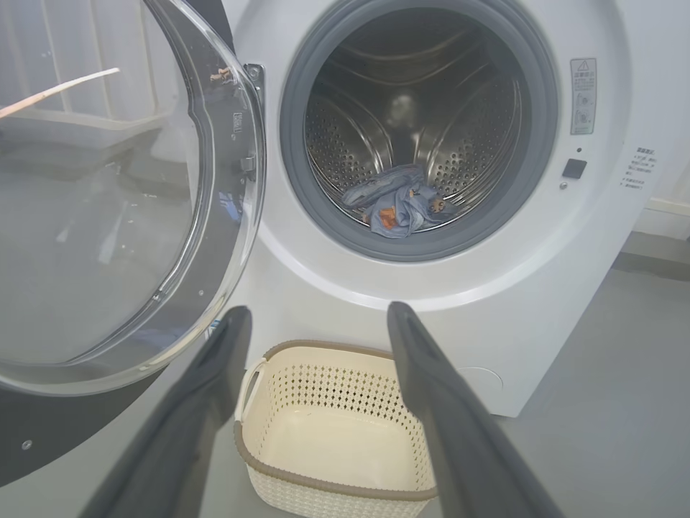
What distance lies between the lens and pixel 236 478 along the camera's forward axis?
497 millimetres

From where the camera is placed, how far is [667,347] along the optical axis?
89.6cm

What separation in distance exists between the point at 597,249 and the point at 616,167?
105 mm

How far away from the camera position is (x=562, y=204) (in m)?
0.442

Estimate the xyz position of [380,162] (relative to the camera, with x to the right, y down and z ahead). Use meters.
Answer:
(0.079, -0.208, 0.767)

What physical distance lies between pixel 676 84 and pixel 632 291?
101.0 cm

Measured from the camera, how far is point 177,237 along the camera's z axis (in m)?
0.329

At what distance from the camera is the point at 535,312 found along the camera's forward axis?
0.506 m

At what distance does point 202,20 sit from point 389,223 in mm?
375

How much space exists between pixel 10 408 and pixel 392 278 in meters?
0.429

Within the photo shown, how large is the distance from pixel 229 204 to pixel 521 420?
62.9 centimetres

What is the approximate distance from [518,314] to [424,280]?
0.454ft

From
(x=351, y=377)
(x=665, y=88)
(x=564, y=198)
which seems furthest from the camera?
(x=351, y=377)

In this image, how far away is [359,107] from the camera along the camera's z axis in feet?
2.401

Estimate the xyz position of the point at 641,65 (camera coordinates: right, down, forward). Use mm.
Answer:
(297, -194, 346)

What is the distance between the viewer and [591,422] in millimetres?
660

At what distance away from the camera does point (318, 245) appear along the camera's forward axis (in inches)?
20.00

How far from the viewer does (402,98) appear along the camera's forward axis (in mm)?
728

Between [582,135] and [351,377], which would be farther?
[351,377]

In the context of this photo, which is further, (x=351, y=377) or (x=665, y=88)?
(x=351, y=377)

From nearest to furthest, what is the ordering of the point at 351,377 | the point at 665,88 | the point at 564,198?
the point at 665,88, the point at 564,198, the point at 351,377

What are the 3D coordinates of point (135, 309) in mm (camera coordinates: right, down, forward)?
(-180, 44, 296)
